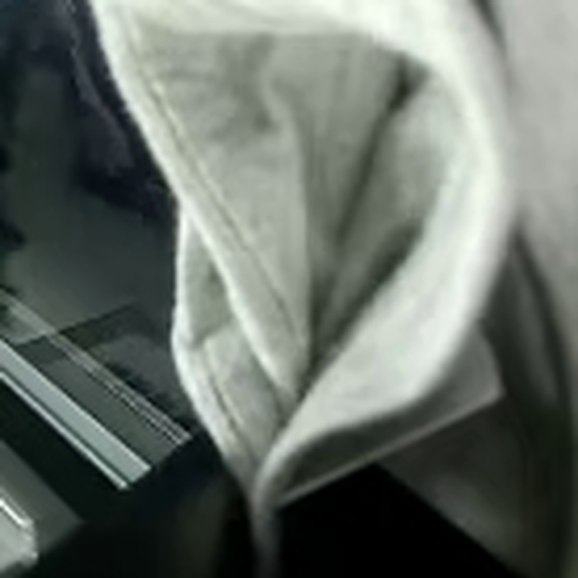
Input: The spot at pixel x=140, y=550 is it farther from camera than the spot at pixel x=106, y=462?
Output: no
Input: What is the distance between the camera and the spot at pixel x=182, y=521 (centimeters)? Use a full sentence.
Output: From the viewpoint of this photo, the spot at pixel x=182, y=521 is 11.5 centimeters away.
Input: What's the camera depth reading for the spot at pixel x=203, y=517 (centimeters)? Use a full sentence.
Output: The spot at pixel x=203, y=517 is at a depth of 11.9 centimeters.
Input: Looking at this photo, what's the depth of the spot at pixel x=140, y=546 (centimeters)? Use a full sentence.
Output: The spot at pixel x=140, y=546 lies at roughly 10.9 centimeters from the camera.
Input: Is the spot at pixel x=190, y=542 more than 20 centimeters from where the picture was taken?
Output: no
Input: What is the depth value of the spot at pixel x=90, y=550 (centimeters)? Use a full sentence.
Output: The spot at pixel x=90, y=550 lies at roughly 10.7 centimeters from the camera.
